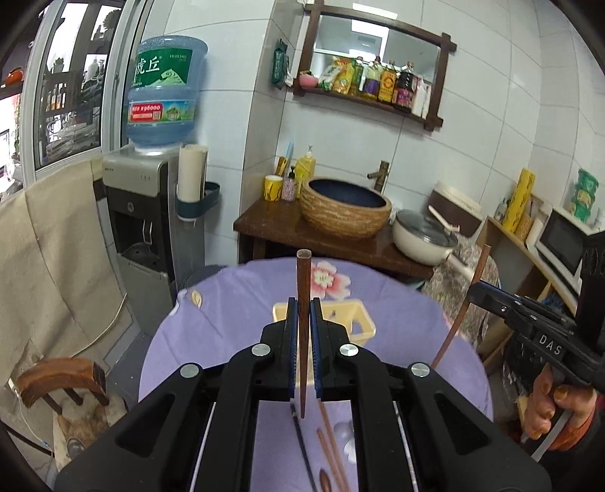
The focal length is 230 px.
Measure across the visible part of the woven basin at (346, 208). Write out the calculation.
Actual size ≈ 35.3 cm
Opposite edges: (298, 196), (386, 223)
Apparent size = √((386 − 298)² + (223 − 196)²) = 92 px
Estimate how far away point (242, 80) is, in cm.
64.2
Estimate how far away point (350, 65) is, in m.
0.802
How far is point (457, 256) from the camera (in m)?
0.723
